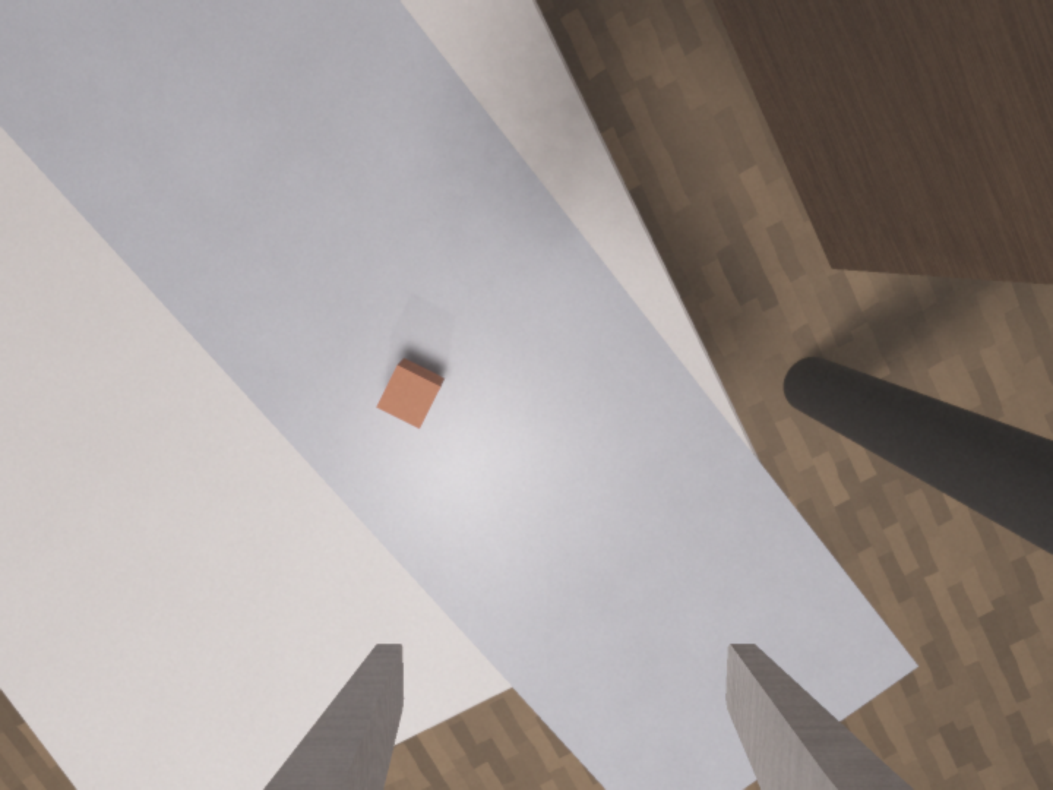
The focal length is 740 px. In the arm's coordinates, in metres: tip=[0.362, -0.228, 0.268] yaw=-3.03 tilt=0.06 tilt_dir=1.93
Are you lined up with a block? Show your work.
Block: at (410, 392)
Spot straight below the gripper: (530, 404)
Offset right in the picture ≈ -0.069 m
Offset up in the picture ≈ 0.013 m
Picture right, in the arm's axes = (cos(yaw), sin(yaw)) = (cos(-3.03), sin(-3.03)) = (-0.994, -0.111)
Picture up, in the arm's axes = (-sin(yaw), cos(yaw)) = (0.111, -0.994)
Move = offset right · picture right + offset up · picture up = -0.069 · (-0.994, -0.111) + 0.013 · (0.111, -0.994) = (0.070, -0.005) m
Goal = tip + move = (0.362, -0.228) + (0.070, -0.005) = (0.432, -0.233) m
Length of the move = √(0.070² + (-0.005)²) = 0.070 m
Lined up (within 0.02 m)? 0.070 ≥ 0.02, so no
